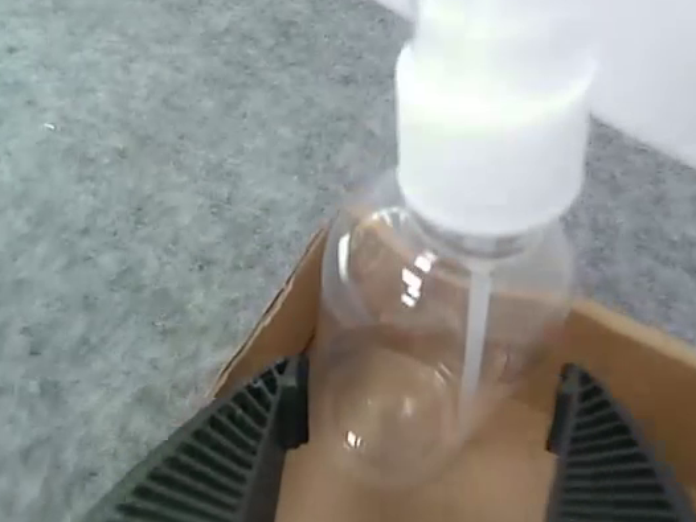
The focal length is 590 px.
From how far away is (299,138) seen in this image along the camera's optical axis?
0.276 meters

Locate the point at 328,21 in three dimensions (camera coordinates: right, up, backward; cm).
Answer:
(-1.0, 12.7, -31.6)

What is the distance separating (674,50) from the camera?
0.262 meters

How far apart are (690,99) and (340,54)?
0.552 feet

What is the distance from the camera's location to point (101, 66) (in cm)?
29.0

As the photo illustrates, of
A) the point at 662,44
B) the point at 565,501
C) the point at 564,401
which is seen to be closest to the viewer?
the point at 565,501

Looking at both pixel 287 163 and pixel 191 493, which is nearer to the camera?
pixel 191 493

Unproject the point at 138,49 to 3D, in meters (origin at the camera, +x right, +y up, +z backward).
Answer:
(-0.103, 0.104, -0.296)

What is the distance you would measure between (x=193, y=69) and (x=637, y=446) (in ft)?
0.856

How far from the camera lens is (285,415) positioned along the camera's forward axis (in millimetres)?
118

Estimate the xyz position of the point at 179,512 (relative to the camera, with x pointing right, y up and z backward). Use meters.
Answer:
(-0.023, -0.035, -0.084)

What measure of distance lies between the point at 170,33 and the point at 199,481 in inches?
10.52

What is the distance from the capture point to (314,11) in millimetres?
319

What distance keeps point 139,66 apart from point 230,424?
239 mm

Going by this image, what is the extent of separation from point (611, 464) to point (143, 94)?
0.259 metres

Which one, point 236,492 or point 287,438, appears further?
point 287,438

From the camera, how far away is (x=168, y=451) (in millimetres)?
94

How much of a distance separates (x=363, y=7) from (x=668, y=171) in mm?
182

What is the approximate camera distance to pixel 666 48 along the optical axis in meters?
0.263

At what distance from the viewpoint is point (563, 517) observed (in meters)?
0.081

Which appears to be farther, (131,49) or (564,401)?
(131,49)

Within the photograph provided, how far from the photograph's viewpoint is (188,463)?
0.092m

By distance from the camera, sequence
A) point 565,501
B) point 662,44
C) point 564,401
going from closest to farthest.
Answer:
point 565,501 < point 564,401 < point 662,44
